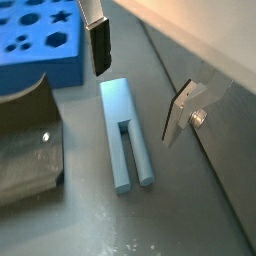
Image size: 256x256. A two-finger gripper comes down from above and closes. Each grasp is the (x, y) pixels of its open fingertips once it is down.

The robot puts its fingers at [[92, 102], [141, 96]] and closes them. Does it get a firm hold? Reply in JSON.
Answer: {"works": false, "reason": "off_balance"}

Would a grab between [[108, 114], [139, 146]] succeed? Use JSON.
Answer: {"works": false, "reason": "too_narrow"}

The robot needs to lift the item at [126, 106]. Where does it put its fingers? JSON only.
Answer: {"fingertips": [[99, 135], [144, 124]]}

